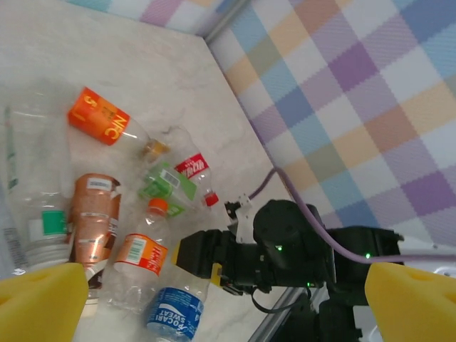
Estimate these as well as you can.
**Question:** Can you tell me whether the bottle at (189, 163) is more than 770 millimetres from the gripper's fingertips in a straight line?
**Answer:** nope

**Question:** can you tell me if the bottle is down or up from the blue label in the picture?
**Answer:** up

**Question:** Which sideways direction is toward the blue label for the gripper, left or right?
**Answer:** left

**Question:** Hey, if I nudge the gripper 360 millimetres forward, are the fingertips going to end up past the blue label?
**Answer:** yep

